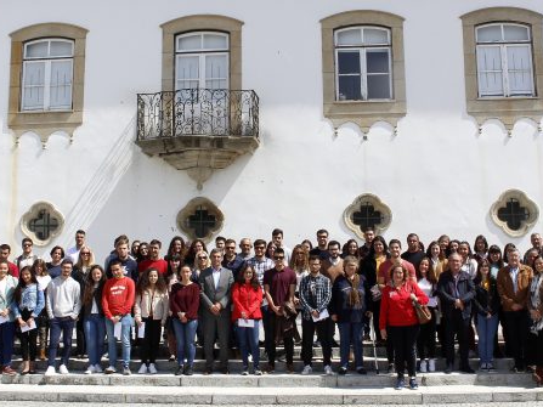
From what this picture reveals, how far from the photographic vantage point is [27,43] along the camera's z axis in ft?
42.6

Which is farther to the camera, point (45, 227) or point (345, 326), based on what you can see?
point (45, 227)

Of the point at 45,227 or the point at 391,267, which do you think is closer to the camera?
the point at 391,267

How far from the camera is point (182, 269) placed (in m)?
8.16

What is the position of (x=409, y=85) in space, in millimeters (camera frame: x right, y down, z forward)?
(2502, -2129, 12191)

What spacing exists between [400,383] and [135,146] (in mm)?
6781

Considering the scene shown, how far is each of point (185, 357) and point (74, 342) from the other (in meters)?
1.99

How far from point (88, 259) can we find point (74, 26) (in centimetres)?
593

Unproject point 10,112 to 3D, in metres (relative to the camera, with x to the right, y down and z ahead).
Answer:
(-4.89, -1.71, 12.64)

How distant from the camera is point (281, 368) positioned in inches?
331

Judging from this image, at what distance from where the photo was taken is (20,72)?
12845 mm

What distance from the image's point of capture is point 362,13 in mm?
12411

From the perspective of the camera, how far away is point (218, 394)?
762cm

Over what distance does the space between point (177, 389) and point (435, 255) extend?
3.58m

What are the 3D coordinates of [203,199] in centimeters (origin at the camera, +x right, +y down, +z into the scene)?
(-122, -7, 1209)

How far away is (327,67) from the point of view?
1230 centimetres

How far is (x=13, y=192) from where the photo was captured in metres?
12.4

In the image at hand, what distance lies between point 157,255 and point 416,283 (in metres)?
3.36

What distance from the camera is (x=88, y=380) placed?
8.14m

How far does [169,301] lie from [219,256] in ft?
2.69
